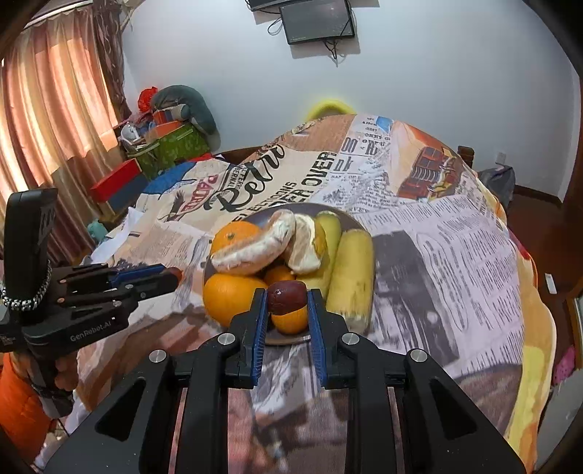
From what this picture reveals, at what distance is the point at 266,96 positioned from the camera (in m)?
1.280

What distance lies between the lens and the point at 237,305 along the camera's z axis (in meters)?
0.174

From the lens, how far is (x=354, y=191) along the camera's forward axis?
1.216 feet

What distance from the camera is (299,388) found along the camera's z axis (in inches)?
6.00

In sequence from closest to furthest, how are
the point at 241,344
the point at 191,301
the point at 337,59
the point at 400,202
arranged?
the point at 241,344, the point at 191,301, the point at 400,202, the point at 337,59

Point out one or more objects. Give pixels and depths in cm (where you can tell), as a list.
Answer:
- screen (317, 20)
- curtain (47, 127)
- small orange (291, 321): 17.8 cm

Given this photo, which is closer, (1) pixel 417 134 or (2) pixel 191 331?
(2) pixel 191 331

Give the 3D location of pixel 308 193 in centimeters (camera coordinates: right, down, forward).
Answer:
(4.2, -8.8, 40.5)

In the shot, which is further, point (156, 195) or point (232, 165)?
point (232, 165)

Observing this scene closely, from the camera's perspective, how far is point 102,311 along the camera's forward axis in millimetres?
104

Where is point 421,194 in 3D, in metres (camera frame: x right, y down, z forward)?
(0.222, -0.078, 0.313)

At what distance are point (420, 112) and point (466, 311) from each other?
1.385m

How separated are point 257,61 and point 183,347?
61.73 inches

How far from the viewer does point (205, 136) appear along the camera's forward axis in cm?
160.1

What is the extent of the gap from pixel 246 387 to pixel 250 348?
0.047ft

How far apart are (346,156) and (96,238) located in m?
1.686

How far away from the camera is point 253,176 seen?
484mm

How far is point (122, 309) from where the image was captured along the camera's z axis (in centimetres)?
11.7
